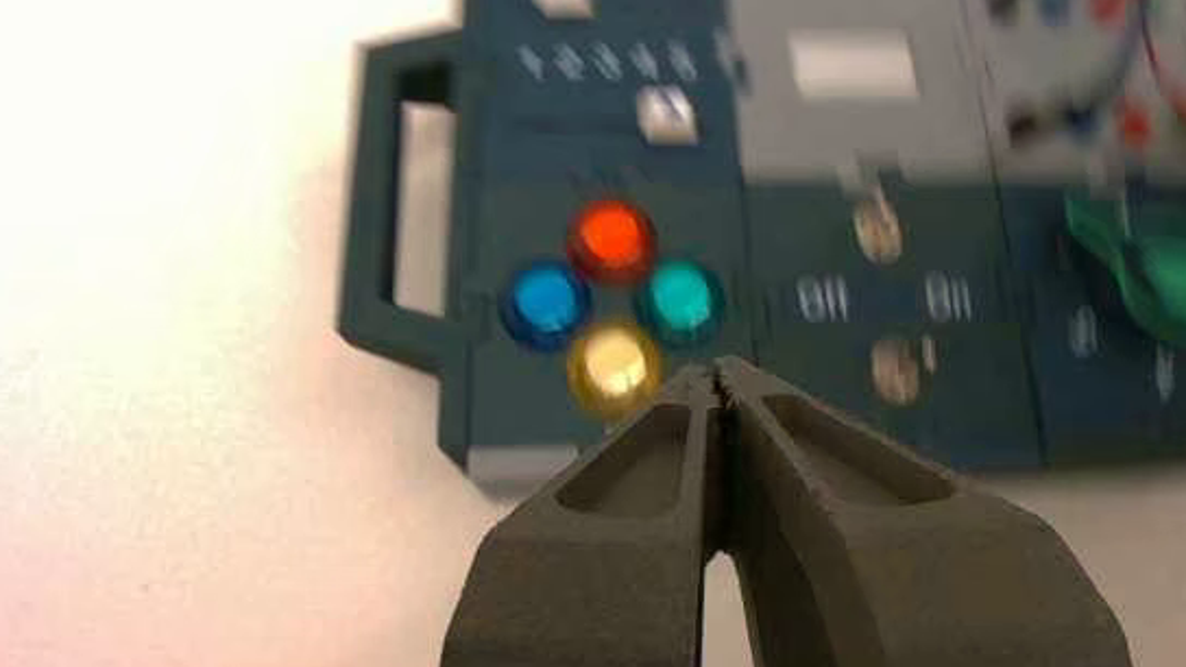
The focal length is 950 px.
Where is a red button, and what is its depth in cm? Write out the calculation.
Pixel: (611, 234)
Edges: (570, 241), (655, 241)
Apparent size = 655 - 570 = 85 px
Actual size ~ 3.0 cm
Depth = focal length * actual size / apparent size = 950 * 3.0 / 85 = 33.5 cm
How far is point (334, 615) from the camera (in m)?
0.37
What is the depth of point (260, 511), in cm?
38.3
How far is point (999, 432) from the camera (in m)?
0.33
